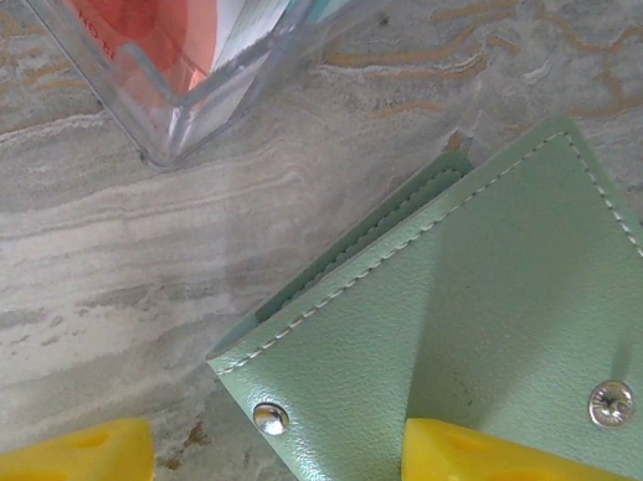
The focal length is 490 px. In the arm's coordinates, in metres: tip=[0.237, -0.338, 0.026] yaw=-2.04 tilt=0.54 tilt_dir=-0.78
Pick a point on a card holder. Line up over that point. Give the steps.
Card holder: pixel (462, 311)
Spot straight below the gripper: (276, 445)
Offset right in the image ≈ 0.034 m
Offset up in the image ≈ 0.025 m
Image right, in the arm's axes = (cos(yaw), sin(yaw)) = (cos(-2.04), sin(-2.04)) = (-0.452, -0.892)
Image up, in the arm's axes = (-sin(yaw), cos(yaw)) = (0.892, -0.452)
Move = offset right · image right + offset up · image up = 0.034 · (-0.452, -0.892) + 0.025 · (0.892, -0.452) = (0.007, -0.042) m
Target = tip + move = (0.237, -0.338) + (0.007, -0.042) = (0.244, -0.380) m
Length of the move = √(0.007² + (-0.042)²) = 0.043 m
Already lined up (within 0.02 m)? 0.043 ≥ 0.02, so no
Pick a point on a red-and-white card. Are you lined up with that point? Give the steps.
Red-and-white card: pixel (176, 1)
Spot straight below the gripper: (276, 445)
Offset right in the image ≈ -0.019 m
Offset up in the image ≈ 0.068 m
Image right, in the arm's axes = (cos(yaw), sin(yaw)) = (cos(-2.04), sin(-2.04)) = (-0.452, -0.892)
Image up, in the arm's axes = (-sin(yaw), cos(yaw)) = (0.892, -0.452)
Move = offset right · image right + offset up · image up = -0.019 · (-0.452, -0.892) + 0.068 · (0.892, -0.452) = (0.069, -0.014) m
Target = tip + move = (0.237, -0.338) + (0.069, -0.014) = (0.306, -0.352) m
Length of the move = √(0.069² + (-0.014)²) = 0.070 m
Lined up (within 0.02 m)? 0.070 ≥ 0.02, so no
